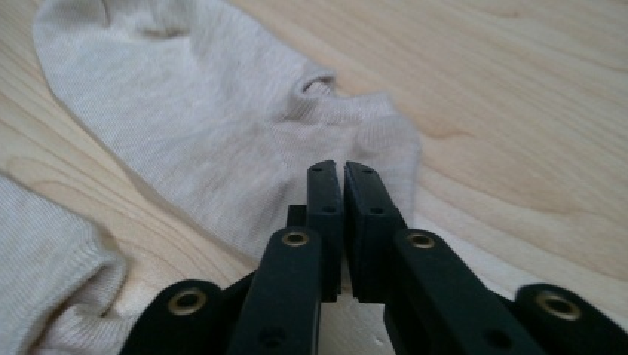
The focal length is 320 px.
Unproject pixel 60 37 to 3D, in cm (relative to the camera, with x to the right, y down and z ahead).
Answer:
(-11.6, -6.4, 14.6)

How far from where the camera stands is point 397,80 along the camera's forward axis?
14.8cm

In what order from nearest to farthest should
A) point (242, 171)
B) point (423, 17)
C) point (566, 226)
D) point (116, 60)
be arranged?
point (242, 171)
point (566, 226)
point (116, 60)
point (423, 17)

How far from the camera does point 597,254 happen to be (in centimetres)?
11.5

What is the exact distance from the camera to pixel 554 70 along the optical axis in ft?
0.524

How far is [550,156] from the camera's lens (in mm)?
134

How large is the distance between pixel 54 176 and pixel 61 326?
5.4 centimetres

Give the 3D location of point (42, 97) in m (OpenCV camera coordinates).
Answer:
(-0.111, -0.033, 0.130)

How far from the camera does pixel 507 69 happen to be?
158 mm

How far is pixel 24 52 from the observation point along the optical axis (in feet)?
0.462

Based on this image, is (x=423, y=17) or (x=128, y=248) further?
(x=423, y=17)

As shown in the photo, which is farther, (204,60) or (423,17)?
(423,17)

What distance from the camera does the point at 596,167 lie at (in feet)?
0.438

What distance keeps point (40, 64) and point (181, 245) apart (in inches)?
4.27

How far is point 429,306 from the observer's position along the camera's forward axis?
54 millimetres

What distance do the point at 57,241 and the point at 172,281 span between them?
39 mm

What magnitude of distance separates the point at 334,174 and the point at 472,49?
0.121 meters

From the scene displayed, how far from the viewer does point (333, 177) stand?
0.294 ft

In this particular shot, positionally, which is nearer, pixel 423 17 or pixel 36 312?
pixel 36 312

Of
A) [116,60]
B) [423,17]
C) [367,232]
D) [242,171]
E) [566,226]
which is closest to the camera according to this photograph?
[367,232]

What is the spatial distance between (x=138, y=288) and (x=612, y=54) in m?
0.243

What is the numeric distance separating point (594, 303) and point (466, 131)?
0.074m

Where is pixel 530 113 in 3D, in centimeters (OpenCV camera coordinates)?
(9.8, -2.9, 14.5)
